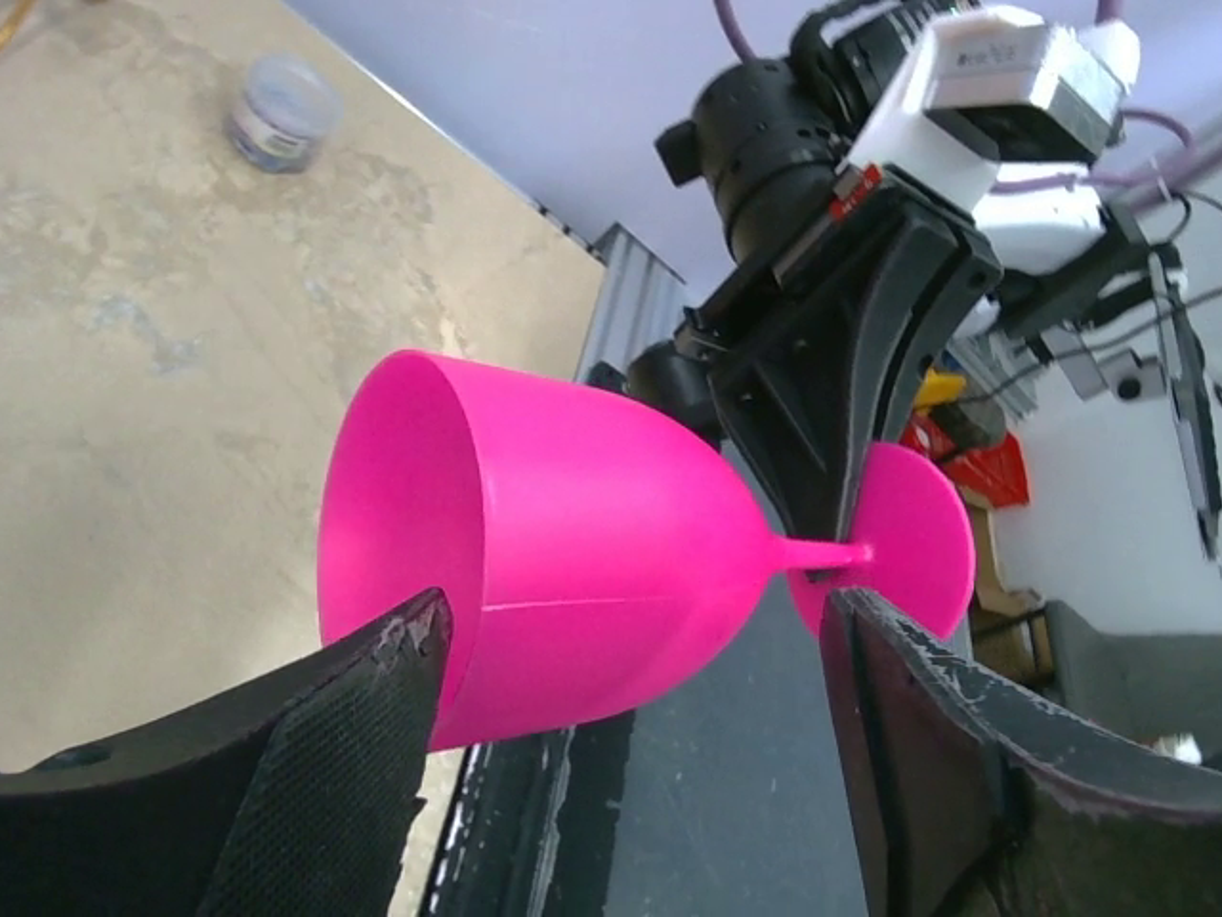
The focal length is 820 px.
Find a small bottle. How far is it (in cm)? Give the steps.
Position in the image: (287, 106)
Endpoints: (251, 159), (311, 69)
Span in pixels = √((311 − 251)² + (159 − 69)²) = 108 px
True span ≈ 7.6 cm
Depth = focal length × true span ÷ span in pixels = 820 × 7.6 ÷ 108 = 57.7 cm
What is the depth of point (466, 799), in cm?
47.1
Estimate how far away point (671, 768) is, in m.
0.580
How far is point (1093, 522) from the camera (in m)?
2.715
